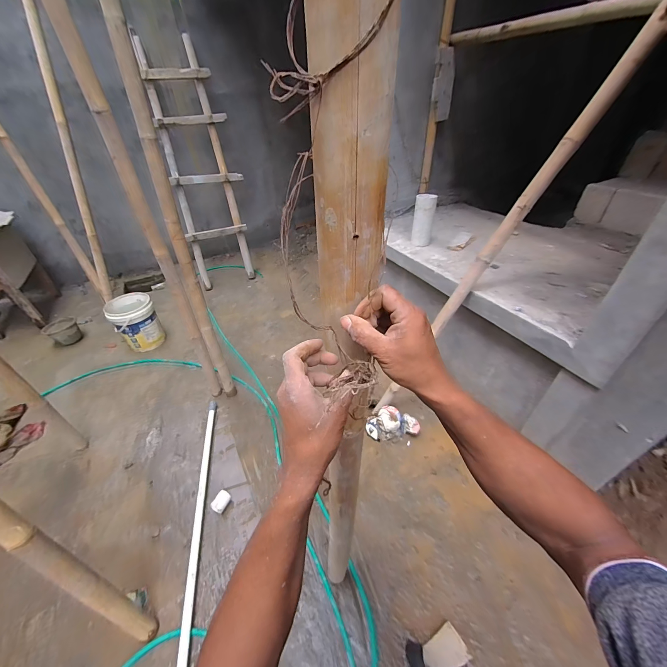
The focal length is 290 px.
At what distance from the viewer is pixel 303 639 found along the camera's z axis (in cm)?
106.5

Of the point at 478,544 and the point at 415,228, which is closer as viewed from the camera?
the point at 478,544

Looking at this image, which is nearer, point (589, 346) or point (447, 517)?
point (589, 346)

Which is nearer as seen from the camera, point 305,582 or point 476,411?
point 476,411

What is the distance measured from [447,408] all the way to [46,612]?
5.937ft

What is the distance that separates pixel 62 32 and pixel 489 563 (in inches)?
94.70

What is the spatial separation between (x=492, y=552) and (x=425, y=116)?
2338 mm

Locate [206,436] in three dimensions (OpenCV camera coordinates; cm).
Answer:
(-73.9, 59.8, 168.9)

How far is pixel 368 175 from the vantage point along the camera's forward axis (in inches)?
9.56

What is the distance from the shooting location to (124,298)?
7.676 ft

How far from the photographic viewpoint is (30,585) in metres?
1.172

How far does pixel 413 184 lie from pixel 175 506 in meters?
2.421

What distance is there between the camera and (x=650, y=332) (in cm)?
82.5

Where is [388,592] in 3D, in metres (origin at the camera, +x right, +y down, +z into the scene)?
(0.222, 1.041, 1.168)

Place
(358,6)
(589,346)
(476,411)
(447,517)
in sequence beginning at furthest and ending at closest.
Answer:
(447,517) → (589,346) → (476,411) → (358,6)

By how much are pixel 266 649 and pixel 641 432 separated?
1278 mm

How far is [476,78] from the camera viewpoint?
68.26 inches

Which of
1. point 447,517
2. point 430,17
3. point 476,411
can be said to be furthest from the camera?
point 430,17

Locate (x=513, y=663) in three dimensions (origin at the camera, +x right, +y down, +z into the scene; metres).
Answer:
(0.636, 1.164, 1.025)

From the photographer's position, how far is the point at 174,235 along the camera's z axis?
132.0cm

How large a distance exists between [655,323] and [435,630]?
1260 mm

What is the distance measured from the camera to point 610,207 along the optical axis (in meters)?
1.619

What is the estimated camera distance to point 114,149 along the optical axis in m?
1.071
